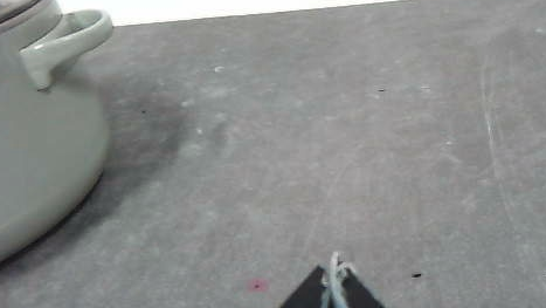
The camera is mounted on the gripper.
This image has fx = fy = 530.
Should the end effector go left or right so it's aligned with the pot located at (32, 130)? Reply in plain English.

With the gripper as reference, the pot located at (32, 130) sits to the left.

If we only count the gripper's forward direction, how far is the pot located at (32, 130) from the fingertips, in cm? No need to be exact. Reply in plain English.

The approach-axis offset between the TCP and the pot located at (32, 130) is 17 cm.

